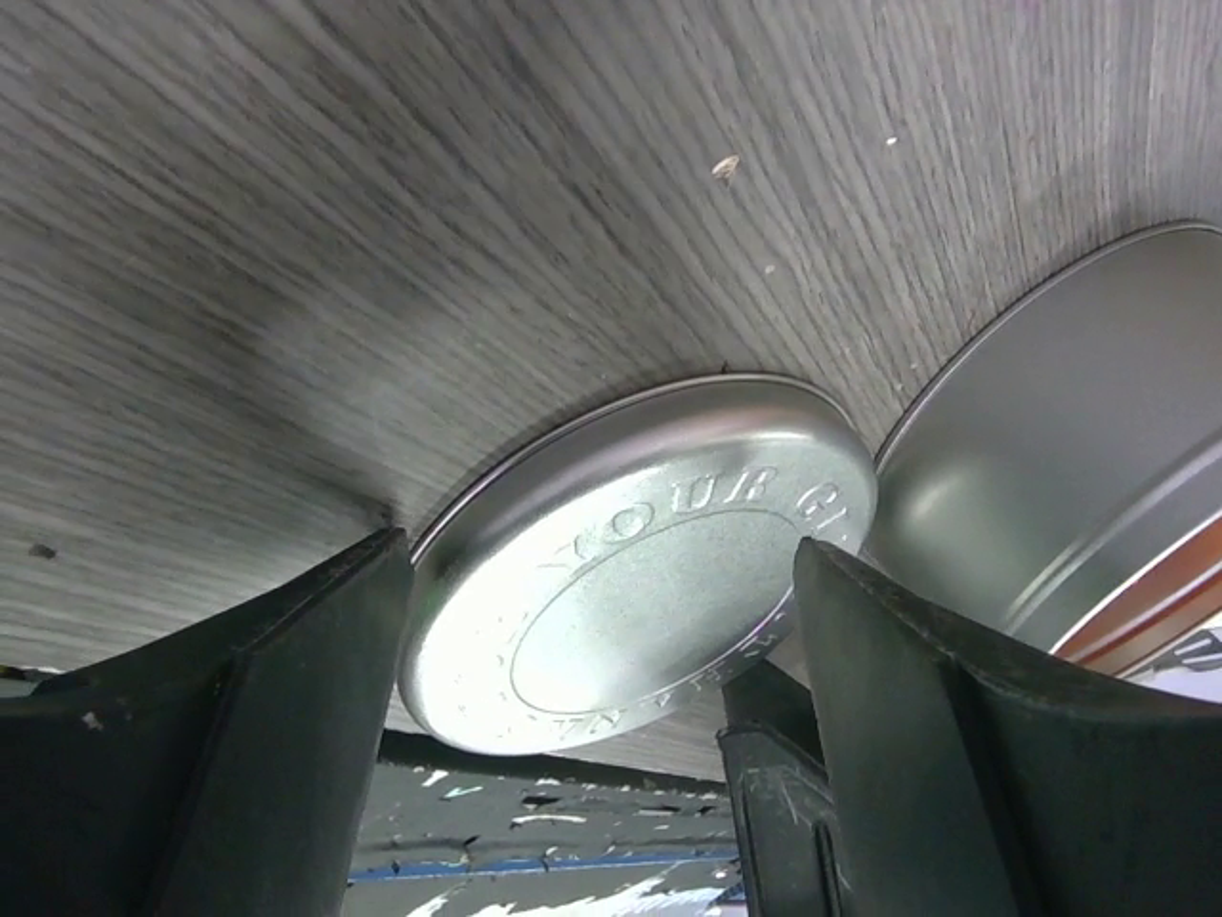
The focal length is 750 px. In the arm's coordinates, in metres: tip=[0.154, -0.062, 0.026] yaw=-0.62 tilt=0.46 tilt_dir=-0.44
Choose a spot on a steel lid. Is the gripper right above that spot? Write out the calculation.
Steel lid: pixel (604, 581)
Spot straight below the gripper: (591, 532)
Gap right in the image ≈ 0.003 m
Gap up in the image ≈ -0.019 m
Image right, in the arm's axes = (cos(yaw), sin(yaw)) = (cos(-0.62), sin(-0.62)) = (0.814, -0.581)
Image up, in the arm's axes = (-sin(yaw), cos(yaw)) = (0.581, 0.814)
Move = gap right * image right + gap up * image up = 0.003 * (0.814, -0.581) + (-0.019) * (0.581, 0.814) = (-0.009, -0.017) m
New position = tip + move = (0.154, -0.062) + (-0.009, -0.017) = (0.145, -0.079) m
Length of the move = sqrt((-0.009)^2 + (-0.017)^2) = 0.019 m
Lined up (within 0.02 m)? 0.019 < 0.02, so yes
